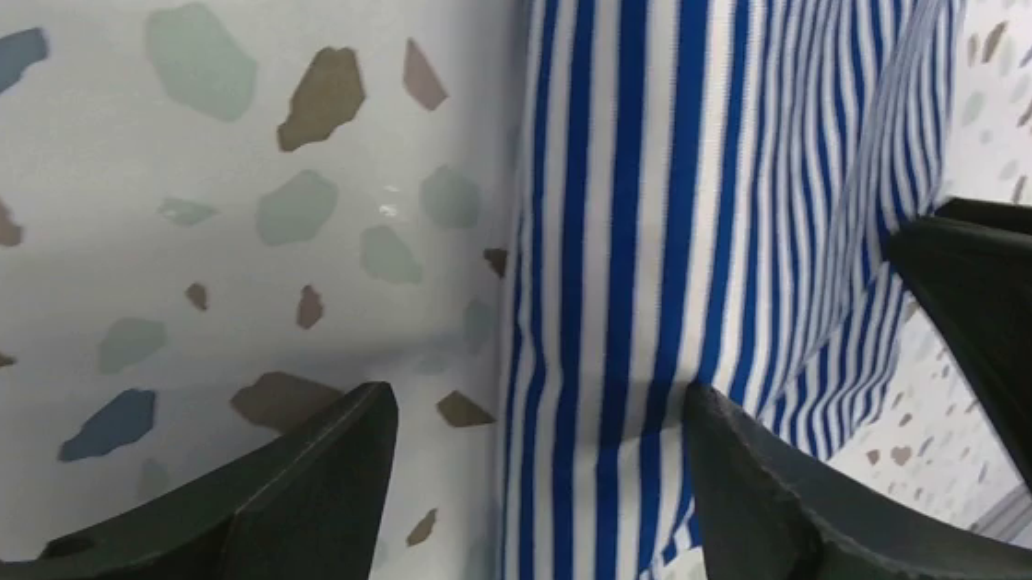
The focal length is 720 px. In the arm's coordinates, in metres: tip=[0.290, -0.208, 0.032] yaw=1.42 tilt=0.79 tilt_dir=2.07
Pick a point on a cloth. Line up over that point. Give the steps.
Cloth: pixel (747, 0)
Going straight down, the gripper lands at: (525, 388)
Gap right in the picture ≈ 0.036 m
Gap up in the picture ≈ 0.077 m
Picture right, in the arm's axes = (cos(yaw), sin(yaw)) = (cos(1.42), sin(1.42)) = (0.150, 0.989)
Picture up, in the arm's axes = (-sin(yaw), cos(yaw)) = (-0.989, 0.150)
Move = gap right * picture right + gap up * picture up = 0.036 * (0.150, 0.989) + 0.077 * (-0.989, 0.150) = (-0.071, 0.047) m
New position = tip + move = (0.290, -0.208) + (-0.071, 0.047) = (0.219, -0.161) m
Distance to move = sqrt((-0.071)^2 + 0.047^2) = 0.085 m
Lined up to begin with (within 0.02 m)? 0.085 >= 0.02, so no
